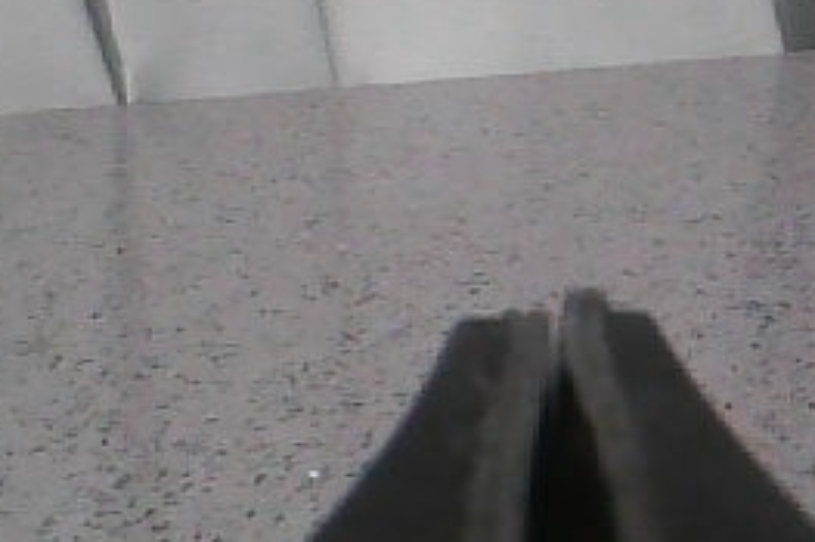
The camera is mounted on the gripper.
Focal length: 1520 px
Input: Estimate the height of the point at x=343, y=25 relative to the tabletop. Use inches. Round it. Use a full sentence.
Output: The point at x=343, y=25 is 1 in above the tabletop.
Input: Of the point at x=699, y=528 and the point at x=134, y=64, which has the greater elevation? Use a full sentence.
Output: Of the point at x=699, y=528 and the point at x=134, y=64, the point at x=699, y=528 is higher.
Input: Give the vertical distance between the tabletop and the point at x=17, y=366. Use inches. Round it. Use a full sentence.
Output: The point at x=17, y=366 is 0 in above the tabletop.
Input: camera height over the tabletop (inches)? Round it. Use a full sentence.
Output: The lens's height over the tabletop is 7 in.
